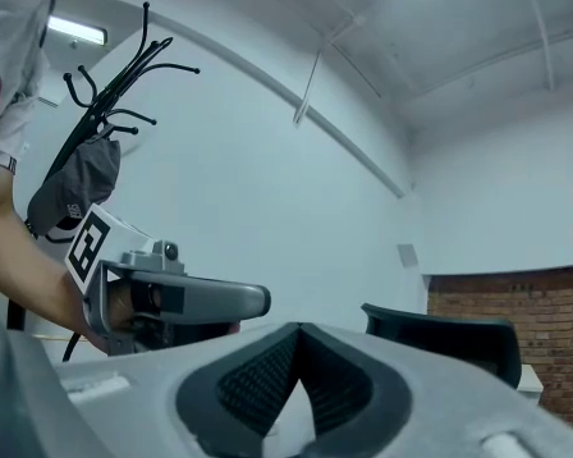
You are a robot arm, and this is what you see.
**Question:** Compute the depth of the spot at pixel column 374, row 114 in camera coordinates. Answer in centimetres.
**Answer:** Around 164.8 cm.

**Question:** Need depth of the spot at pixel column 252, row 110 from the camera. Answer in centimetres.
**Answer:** Around 98.8 cm.

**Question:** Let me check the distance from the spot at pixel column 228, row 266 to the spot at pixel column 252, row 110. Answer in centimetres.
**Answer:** Around 84.7 cm.

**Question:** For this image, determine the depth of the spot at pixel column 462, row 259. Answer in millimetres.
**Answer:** Around 1266 mm.

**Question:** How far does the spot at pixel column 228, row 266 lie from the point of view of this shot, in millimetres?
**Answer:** Around 815 mm.

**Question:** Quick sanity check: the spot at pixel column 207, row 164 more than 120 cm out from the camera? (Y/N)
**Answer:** N.

